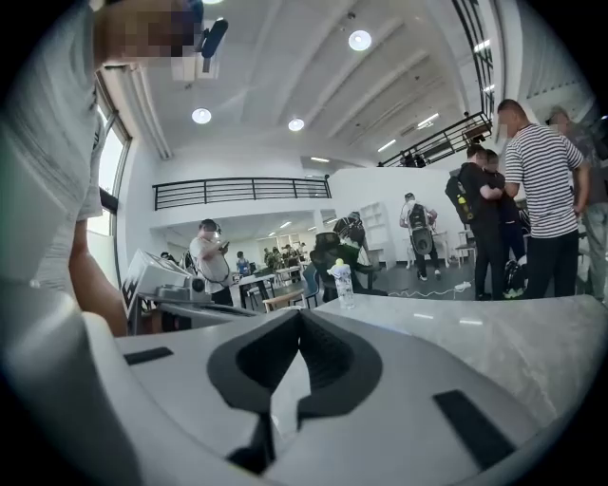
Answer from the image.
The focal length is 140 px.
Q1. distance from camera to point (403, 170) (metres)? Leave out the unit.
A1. 3.16

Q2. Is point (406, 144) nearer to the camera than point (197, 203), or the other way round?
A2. point (197, 203)

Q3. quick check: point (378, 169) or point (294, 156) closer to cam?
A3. point (378, 169)

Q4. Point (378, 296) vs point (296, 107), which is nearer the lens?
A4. point (378, 296)

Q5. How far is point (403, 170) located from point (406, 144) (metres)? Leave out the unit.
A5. 4.76

